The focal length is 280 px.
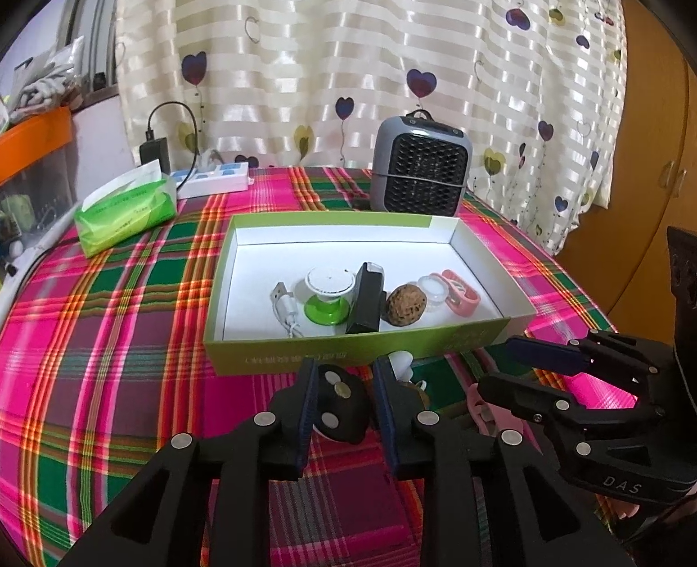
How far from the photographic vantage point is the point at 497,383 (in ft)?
0.39

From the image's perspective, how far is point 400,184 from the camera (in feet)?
0.98

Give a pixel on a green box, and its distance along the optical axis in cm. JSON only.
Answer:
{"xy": [345, 356], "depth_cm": 16.0}

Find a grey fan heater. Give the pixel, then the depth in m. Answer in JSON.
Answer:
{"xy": [421, 169], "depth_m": 0.290}

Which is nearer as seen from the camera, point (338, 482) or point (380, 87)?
point (338, 482)

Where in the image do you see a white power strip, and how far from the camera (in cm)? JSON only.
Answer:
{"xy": [214, 180], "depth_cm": 34.7}

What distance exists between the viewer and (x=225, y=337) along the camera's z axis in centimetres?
17.4

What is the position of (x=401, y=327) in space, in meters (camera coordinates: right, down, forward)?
(0.039, 0.033, 0.202)

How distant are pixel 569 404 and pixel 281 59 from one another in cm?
57.0

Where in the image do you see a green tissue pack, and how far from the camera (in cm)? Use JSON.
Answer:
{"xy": [124, 211], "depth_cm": 23.7}

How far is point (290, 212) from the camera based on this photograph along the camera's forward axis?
0.25 meters

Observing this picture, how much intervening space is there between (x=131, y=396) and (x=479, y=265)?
0.32 m

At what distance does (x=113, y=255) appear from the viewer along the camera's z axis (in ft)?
0.74

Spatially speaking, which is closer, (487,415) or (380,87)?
(487,415)

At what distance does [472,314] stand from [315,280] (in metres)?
0.14

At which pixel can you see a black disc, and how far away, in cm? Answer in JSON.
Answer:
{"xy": [343, 405], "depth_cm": 13.3}

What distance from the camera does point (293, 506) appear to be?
101 millimetres

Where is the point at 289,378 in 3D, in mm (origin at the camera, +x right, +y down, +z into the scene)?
(-36, 58, 160)

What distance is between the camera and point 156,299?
0.19 m

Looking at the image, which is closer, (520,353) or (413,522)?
(413,522)

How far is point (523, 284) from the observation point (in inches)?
10.92

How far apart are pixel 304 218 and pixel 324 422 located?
18.6 cm
